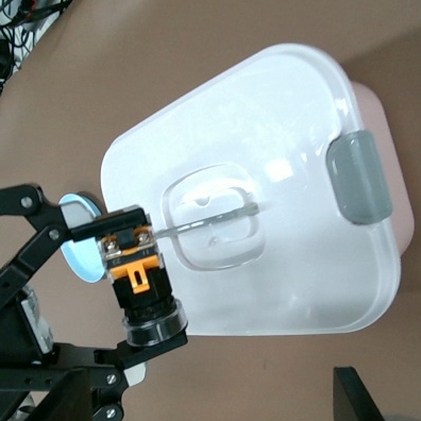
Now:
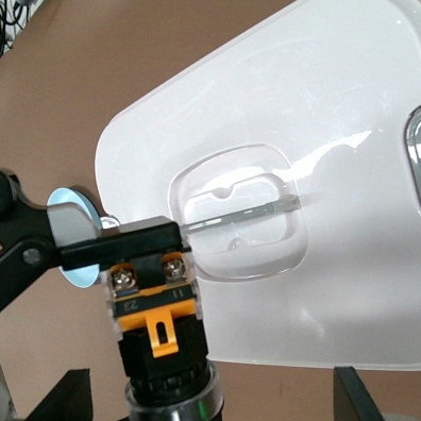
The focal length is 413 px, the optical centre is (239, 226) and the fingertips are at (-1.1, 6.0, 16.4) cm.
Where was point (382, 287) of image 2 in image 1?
[316, 272]
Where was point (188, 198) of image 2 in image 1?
[177, 205]
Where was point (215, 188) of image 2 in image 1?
[197, 198]
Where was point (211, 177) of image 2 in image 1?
[193, 189]
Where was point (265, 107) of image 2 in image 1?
[230, 136]
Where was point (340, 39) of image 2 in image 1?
[279, 89]
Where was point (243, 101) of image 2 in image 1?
[214, 131]
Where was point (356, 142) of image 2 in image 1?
[295, 164]
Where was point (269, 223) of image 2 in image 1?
[237, 225]
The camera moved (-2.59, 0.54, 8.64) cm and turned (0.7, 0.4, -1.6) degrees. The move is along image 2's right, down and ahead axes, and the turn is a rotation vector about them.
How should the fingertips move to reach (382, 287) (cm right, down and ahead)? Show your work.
Same point in image 1: (316, 272)
Lens distortion: small
With the camera's turn undone = (316, 272) rotated by (-0.7, -0.4, 1.6) degrees = (312, 279)
Parallax in x = 312 - 382 = -70 px
Pixels from centre = 312 - 239 = 73 px
Depth = (focal length · move right - pixels from centre · move ahead) / parallax = (413 · (-2.59) - 73 · 8.64) / (-70) = (-1069.67 - 630.72) / (-70) = -1700.39 / (-70) = 24.3 cm
Right of the camera = (x - centre x) · depth / focal length = (382 - 239) · 24.3 / 413 = 8.4 cm
Down from the camera = (y - centre y) · depth / focal length = (287 - 226) · 24.3 / 413 = 3.6 cm
Offset = (right, down, depth) - fingertips = (8.4, 3.6, 24.3) - (-1.1, 6.0, 16.4) = (9.5, -2.4, 7.9) cm
Between the fingers? no
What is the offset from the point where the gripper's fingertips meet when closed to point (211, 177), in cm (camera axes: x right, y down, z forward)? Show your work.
Same point in image 1: (193, 189)
Lens distortion: small
With the camera's turn undone = (193, 189) rotated by (-0.7, -0.4, 1.6) degrees = (191, 193)
Parallax in x = 191 - 211 = -20 px
Pixels from centre = 191 - 239 = -48 px
Depth = (focal length · move right - pixels from centre · move ahead) / parallax = (413 · (-2.59) - (-48) · 8.64) / (-20) = (-1069.67 - (-414.72)) / (-20) = -654.95 / (-20) = 32.7 cm
Right of the camera = (x - centre x) · depth / focal length = (211 - 239) · 32.7 / 413 = -2.2 cm
Down from the camera = (y - centre y) · depth / focal length = (177 - 226) · 32.7 / 413 = -3.9 cm
Offset = (right, down, depth) - fingertips = (-2.2, -3.9, 32.7) - (-1.1, 6.0, 16.4) = (-1.1, -9.9, 16.3) cm
Between the fingers? no
